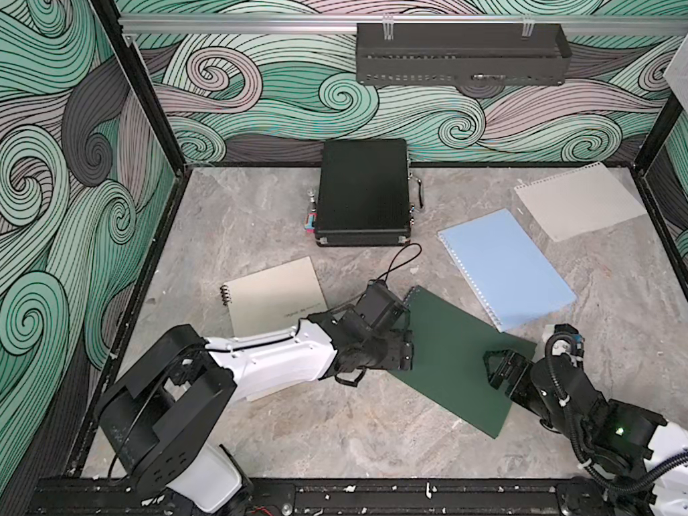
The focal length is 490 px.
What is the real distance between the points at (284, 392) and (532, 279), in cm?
54.4
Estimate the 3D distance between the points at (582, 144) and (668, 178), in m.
0.21
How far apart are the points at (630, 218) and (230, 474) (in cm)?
97.2
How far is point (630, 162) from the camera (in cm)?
127.5
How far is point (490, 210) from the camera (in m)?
1.14
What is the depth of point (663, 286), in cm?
101.0
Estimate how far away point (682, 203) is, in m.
1.12
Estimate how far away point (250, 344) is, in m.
0.52
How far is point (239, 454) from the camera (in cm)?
80.9
